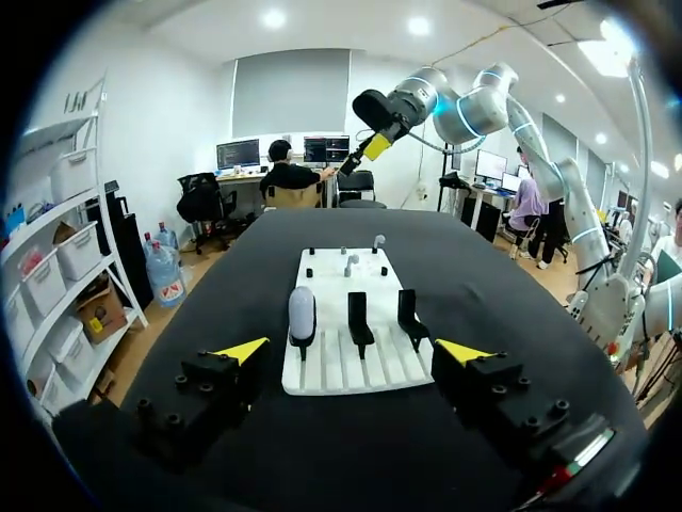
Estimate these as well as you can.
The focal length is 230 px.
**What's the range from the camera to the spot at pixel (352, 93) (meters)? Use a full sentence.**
From the lens, the spot at pixel (352, 93) is about 2.29 meters away.

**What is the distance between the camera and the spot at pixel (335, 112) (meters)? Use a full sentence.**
From the viewpoint of this photo, the spot at pixel (335, 112) is 2.40 meters away.

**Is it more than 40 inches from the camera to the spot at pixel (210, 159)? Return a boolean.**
True

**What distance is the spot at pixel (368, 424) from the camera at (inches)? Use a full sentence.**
In this image, the depth of the spot at pixel (368, 424) is roughly 6 inches.

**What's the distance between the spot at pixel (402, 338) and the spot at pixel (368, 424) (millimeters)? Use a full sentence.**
The spot at pixel (402, 338) and the spot at pixel (368, 424) are 108 millimeters apart.

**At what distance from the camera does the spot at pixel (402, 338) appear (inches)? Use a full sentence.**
In this image, the depth of the spot at pixel (402, 338) is roughly 9 inches.

